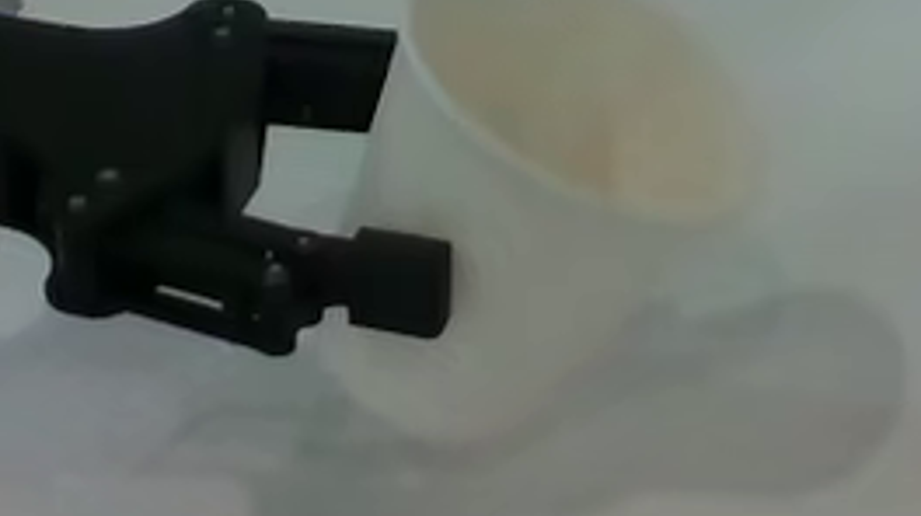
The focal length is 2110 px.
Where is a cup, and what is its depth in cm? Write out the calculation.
Position in the image: (563, 134)
Endpoints: (366, 162), (677, 255)
Size in pixels = sqrt((677 - 366)^2 + (255 - 162)^2) = 325 px
Actual size ≈ 6.3 cm
Depth = focal length * actual size / size in pixels = 2110 * 6.3 / 325 = 40.9 cm
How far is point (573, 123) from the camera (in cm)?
44.3
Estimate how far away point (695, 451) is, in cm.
44.6
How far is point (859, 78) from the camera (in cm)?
56.8
